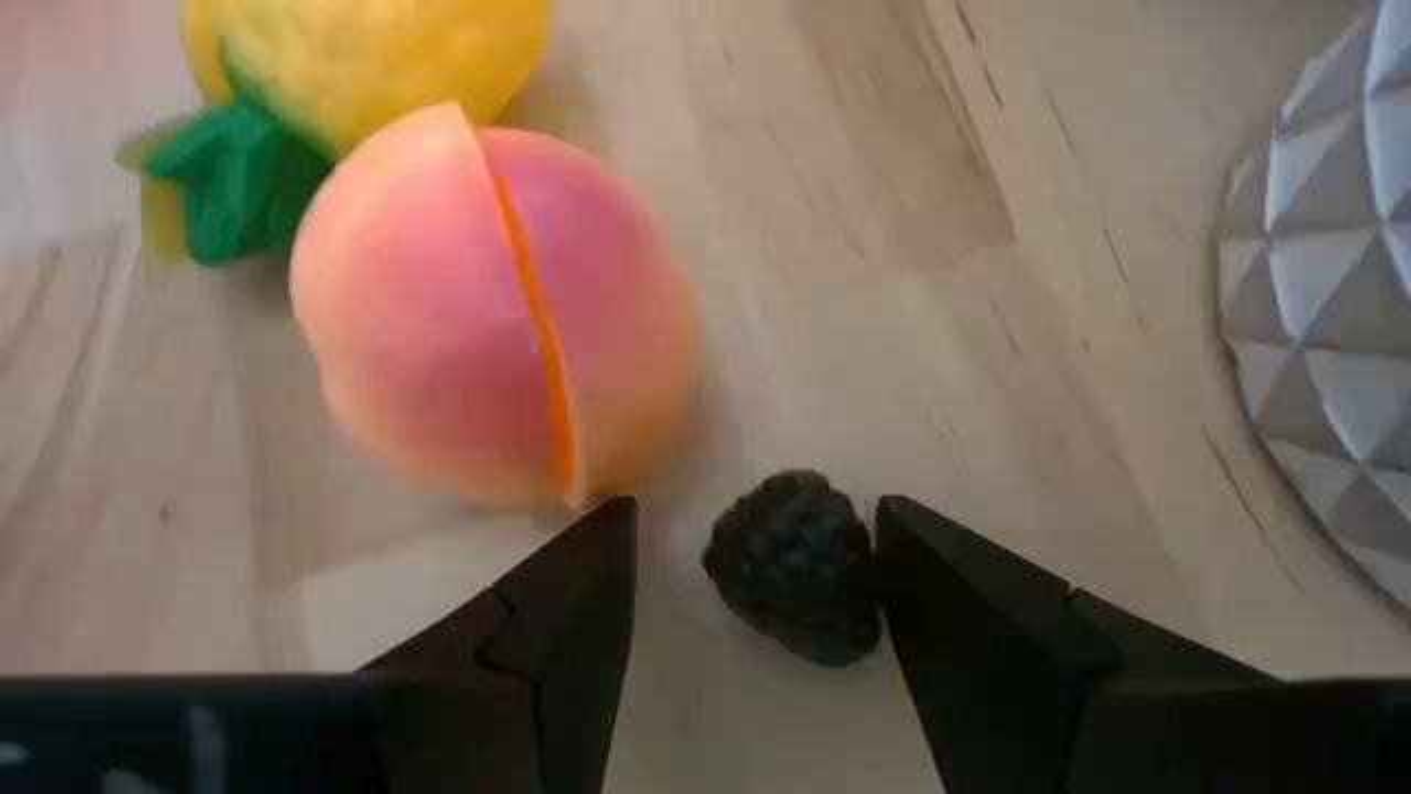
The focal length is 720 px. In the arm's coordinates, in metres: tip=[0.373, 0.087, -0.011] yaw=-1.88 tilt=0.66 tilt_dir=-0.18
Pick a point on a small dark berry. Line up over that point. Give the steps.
Small dark berry: pixel (796, 561)
Going straight down, the gripper lands at: (772, 524)
Error right in the picture: about 0.003 m
Error up in the picture: about -0.006 m
Picture right, in the arm's axes = (cos(yaw), sin(yaw)) = (cos(-1.88), sin(-1.88)) = (-0.304, -0.953)
Picture up, in the arm's axes = (-sin(yaw), cos(yaw)) = (0.953, -0.304)
Move = error right * picture right + error up * picture up = 0.003 * (-0.304, -0.953) + (-0.006) * (0.953, -0.304) = (-0.007, -0.001) m
Target = tip + move = (0.373, 0.087) + (-0.007, -0.001) = (0.366, 0.086) m
Length of the move = sqrt((-0.007)^2 + (-0.001)^2) = 0.007 m
Already lined up (within 0.02 m)? 0.007 < 0.02, so yes
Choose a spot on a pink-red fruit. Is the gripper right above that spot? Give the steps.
Pink-red fruit: pixel (497, 309)
Going straight down, the gripper lands at: (772, 524)
Error right in the picture: about -0.031 m
Error up in the picture: about 0.021 m
Picture right, in the arm's axes = (cos(yaw), sin(yaw)) = (cos(-1.88), sin(-1.88)) = (-0.304, -0.953)
Picture up, in the arm's axes = (-sin(yaw), cos(yaw)) = (0.953, -0.304)
Move = error right * picture right + error up * picture up = -0.031 * (-0.304, -0.953) + 0.021 * (0.953, -0.304) = (0.029, 0.023) m
Target = tip + move = (0.373, 0.087) + (0.029, 0.023) = (0.402, 0.110) m
Length of the move = sqrt(0.029^2 + 0.023^2) = 0.037 m
Lined up (within 0.02 m)? 0.037 >= 0.02, so no
